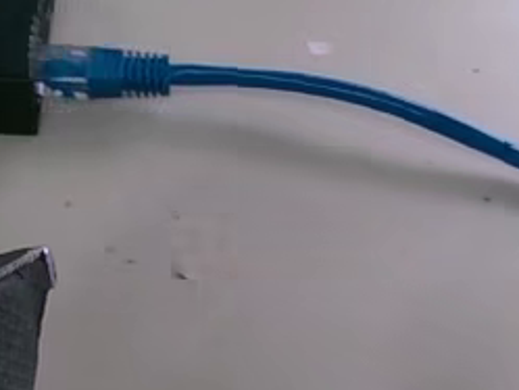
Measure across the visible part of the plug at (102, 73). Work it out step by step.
True size ~ 3.1 cm
Endpoints: (38, 70), (171, 77)
Apparent size = sqrt((171 - 38)**2 + (77 - 70)**2) = 133 px
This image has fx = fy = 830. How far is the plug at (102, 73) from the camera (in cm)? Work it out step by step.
Distance = focal length * true size / apparent size = 830 * 3.1 / 133 = 19.3 cm
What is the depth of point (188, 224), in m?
0.182
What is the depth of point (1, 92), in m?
0.184
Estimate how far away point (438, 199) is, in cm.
19.1
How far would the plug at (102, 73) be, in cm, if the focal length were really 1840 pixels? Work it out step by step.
Distance = focal length * true size / apparent size = 1840 * 3.1 / 133 = 42.9 cm
